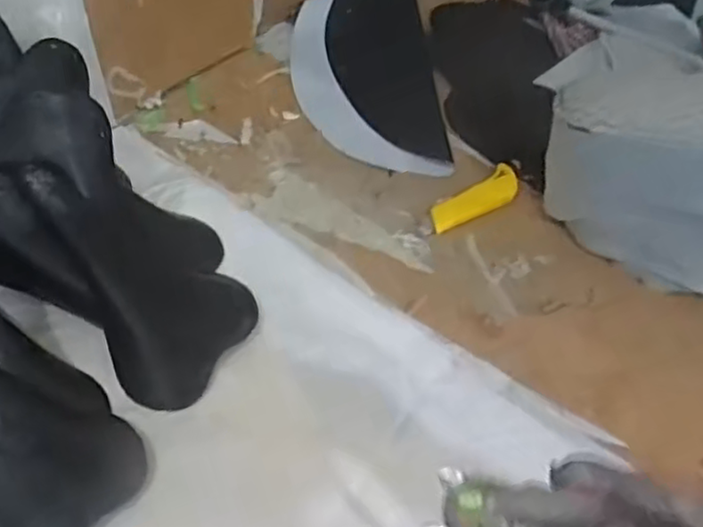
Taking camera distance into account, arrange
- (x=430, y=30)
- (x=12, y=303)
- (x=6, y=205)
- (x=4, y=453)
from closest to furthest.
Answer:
(x=4, y=453) < (x=6, y=205) < (x=12, y=303) < (x=430, y=30)

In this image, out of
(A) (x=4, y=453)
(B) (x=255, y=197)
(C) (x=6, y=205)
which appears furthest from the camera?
(B) (x=255, y=197)

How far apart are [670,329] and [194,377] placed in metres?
0.46

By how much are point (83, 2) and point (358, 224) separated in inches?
15.09

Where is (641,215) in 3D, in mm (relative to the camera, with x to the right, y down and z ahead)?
(297, -51, 774)

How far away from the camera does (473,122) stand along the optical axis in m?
0.96

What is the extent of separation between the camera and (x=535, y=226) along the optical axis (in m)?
0.83

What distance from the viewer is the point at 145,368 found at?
2.133ft

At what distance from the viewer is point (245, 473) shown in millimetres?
604

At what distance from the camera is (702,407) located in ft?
2.31

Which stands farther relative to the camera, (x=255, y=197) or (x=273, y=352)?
(x=255, y=197)

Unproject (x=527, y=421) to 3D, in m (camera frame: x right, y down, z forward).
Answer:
(0.159, 0.145, 0.685)

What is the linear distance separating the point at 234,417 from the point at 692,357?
435mm

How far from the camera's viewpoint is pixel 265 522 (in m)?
0.58

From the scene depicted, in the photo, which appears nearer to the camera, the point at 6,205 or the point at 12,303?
the point at 6,205

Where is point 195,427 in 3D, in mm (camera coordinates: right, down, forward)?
(-142, 148, 629)

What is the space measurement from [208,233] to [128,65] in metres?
0.23

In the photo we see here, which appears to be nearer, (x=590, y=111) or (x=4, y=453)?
(x=4, y=453)

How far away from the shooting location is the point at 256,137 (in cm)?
85.0

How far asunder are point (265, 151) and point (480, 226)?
266mm

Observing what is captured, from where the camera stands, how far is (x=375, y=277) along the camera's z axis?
775mm

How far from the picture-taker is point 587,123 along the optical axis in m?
0.74

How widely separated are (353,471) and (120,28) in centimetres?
53.8
